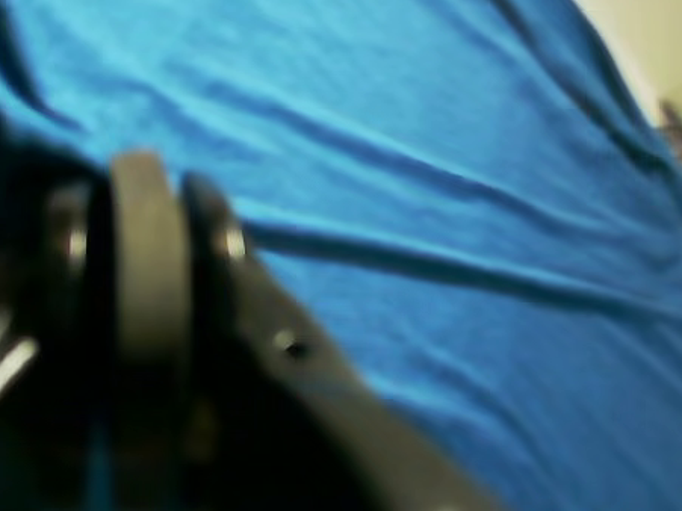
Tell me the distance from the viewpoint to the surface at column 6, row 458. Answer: It's 81 mm away.
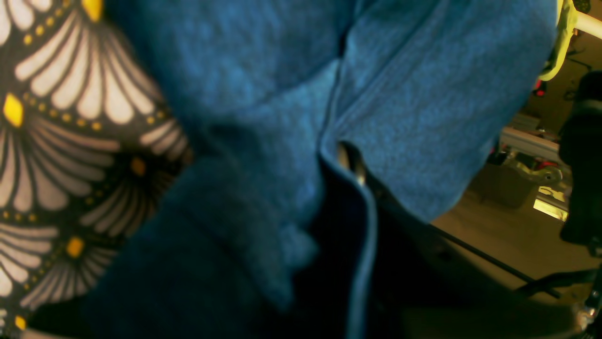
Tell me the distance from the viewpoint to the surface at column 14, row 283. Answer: It's 56 mm away.
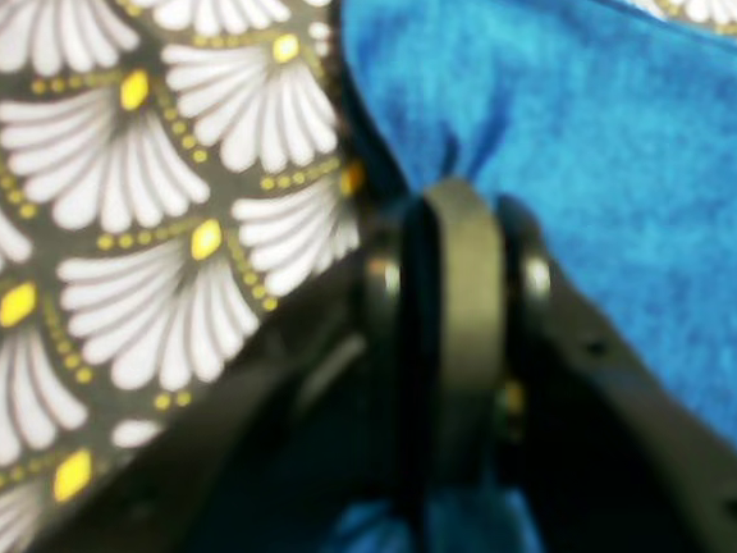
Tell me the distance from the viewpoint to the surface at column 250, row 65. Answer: It's 128 mm away.
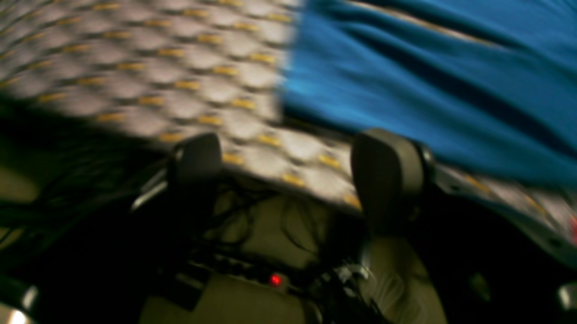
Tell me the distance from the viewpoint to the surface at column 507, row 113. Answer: It's 178 mm away.
